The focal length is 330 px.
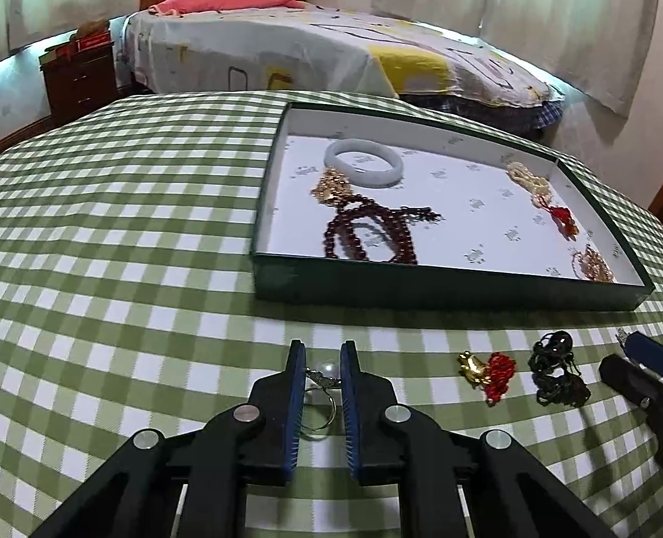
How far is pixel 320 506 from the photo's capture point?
0.341 feet

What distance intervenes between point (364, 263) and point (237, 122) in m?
0.26

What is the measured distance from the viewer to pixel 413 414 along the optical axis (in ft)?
0.25

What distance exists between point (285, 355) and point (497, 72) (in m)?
1.24

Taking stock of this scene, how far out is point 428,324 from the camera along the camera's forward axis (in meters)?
0.17

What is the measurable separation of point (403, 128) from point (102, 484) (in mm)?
343

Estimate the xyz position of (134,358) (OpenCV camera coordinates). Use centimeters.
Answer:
(-9.6, 4.4, 13.4)

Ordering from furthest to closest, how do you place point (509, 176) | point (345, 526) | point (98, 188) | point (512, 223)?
point (509, 176), point (512, 223), point (98, 188), point (345, 526)

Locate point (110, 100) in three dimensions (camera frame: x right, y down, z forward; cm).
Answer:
(-132.5, -102.4, 143.4)

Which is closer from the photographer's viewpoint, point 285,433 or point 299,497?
point 285,433

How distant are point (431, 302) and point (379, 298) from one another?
0.03 meters

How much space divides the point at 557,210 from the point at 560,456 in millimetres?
244

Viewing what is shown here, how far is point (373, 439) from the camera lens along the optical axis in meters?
0.07

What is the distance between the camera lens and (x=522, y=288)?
0.17 meters

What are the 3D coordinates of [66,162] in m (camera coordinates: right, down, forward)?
(-0.280, -0.115, 0.247)

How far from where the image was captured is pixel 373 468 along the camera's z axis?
6.4 centimetres

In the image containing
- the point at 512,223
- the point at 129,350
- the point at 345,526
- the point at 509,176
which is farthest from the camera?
the point at 509,176

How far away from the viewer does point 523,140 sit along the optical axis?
20.38 inches

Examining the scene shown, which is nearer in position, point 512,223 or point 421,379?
point 421,379

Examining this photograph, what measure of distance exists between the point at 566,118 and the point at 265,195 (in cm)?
182.0

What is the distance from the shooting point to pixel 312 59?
0.51m

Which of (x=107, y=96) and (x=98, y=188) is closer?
(x=98, y=188)

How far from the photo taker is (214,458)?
0.06 metres
